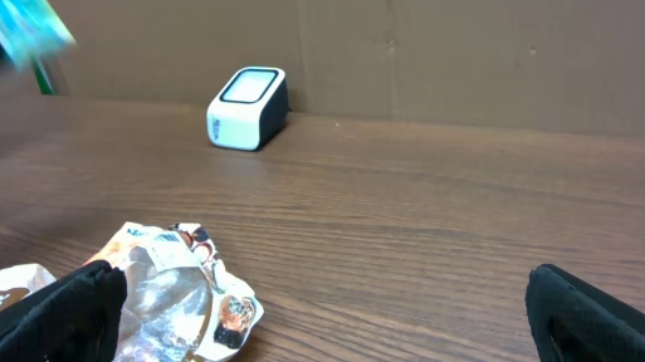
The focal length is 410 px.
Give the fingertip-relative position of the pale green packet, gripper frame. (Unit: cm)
left: 25.4 cm, up: 1.2 cm, forward: 26.6 cm
